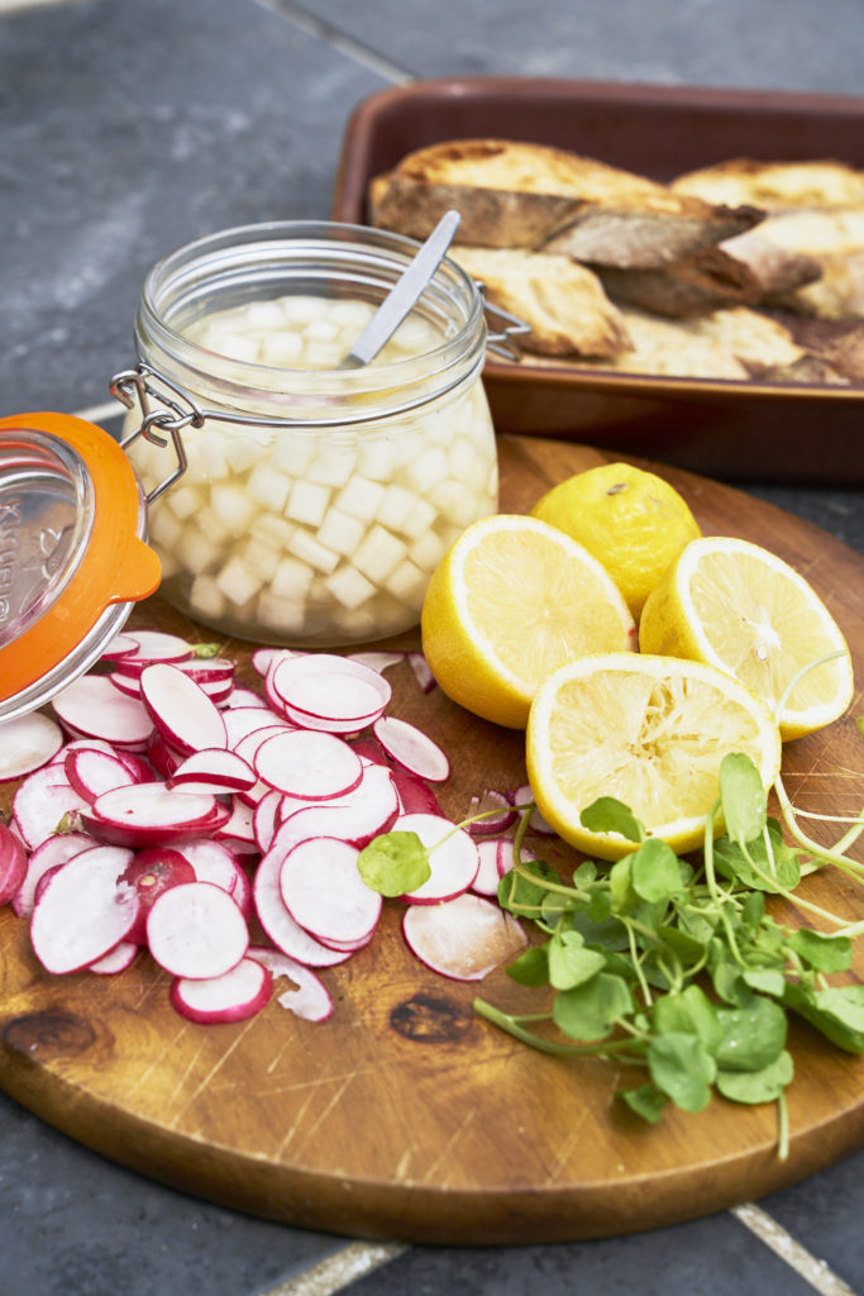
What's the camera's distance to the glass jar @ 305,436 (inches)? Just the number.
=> 20.7
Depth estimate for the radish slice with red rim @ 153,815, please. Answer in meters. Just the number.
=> 0.480
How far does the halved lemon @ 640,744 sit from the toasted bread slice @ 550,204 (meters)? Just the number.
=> 0.255
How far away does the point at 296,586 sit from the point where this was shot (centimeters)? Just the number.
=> 54.0
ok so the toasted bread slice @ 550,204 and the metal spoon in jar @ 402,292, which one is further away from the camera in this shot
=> toasted bread slice
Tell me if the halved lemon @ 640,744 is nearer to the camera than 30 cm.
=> No
